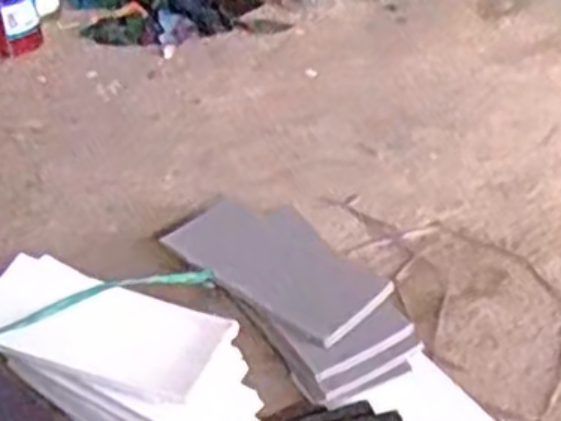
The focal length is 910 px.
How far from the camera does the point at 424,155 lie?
133.0cm

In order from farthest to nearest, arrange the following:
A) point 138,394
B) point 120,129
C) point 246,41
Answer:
point 246,41
point 120,129
point 138,394

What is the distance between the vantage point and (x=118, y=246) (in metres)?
1.196

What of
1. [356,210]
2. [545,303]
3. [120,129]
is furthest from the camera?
[120,129]

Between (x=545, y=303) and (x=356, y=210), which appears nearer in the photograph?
(x=545, y=303)

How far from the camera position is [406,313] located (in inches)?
40.92

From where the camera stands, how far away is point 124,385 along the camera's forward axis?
35.63 inches

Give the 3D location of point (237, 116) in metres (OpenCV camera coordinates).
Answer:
(-0.067, -0.146, 1.405)

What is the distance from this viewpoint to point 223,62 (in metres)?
1.540

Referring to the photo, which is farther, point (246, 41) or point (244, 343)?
point (246, 41)

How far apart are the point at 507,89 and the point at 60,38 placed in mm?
767

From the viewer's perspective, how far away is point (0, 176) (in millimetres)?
1308

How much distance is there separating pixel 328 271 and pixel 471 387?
0.234 m

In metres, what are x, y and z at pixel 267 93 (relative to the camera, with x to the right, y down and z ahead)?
(-0.022, -0.187, 1.459)

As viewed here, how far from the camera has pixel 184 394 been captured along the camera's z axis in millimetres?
882

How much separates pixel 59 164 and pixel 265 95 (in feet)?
1.129

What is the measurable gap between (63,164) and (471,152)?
1.954ft

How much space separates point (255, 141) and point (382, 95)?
22.7cm

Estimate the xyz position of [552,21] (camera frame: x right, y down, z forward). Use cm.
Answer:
(47.6, -33.0, 159.0)

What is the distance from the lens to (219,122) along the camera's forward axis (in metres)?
1.395

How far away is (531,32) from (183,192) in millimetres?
702

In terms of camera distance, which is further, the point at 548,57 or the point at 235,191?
the point at 548,57

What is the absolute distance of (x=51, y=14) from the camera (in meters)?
1.626
